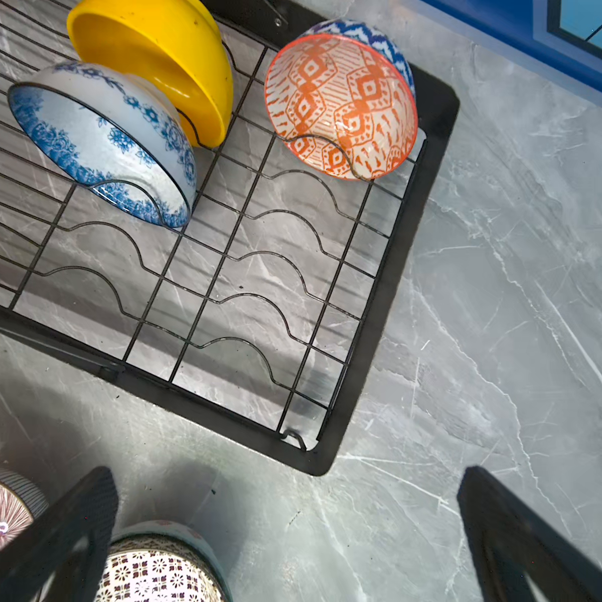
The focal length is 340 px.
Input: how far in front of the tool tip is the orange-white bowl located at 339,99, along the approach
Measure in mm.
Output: 262 mm.
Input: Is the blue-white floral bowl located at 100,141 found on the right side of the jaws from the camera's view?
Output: No.
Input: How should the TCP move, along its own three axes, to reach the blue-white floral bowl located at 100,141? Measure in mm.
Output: Left 145 mm, up 67 mm and forward 220 mm.
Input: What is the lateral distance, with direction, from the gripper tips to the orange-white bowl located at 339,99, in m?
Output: Right 0.042 m.
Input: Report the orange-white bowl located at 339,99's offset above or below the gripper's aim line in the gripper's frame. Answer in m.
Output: Up 0.095 m.
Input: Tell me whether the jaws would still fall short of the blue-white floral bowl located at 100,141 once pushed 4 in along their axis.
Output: Yes.
